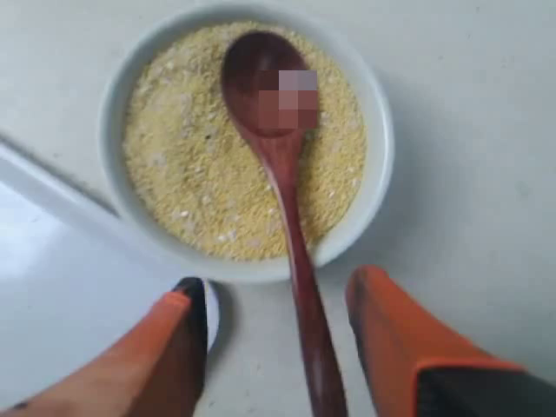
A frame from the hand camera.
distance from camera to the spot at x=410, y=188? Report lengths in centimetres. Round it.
I'd say 24cm.
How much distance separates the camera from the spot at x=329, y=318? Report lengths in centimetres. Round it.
It's about 23cm away.
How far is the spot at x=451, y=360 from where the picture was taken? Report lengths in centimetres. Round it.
Its depth is about 7cm.
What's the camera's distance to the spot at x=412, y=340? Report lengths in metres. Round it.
Around 0.08m.
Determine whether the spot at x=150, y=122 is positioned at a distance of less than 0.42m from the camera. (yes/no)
yes
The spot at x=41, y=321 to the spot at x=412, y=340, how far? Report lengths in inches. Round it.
Close to 8in.
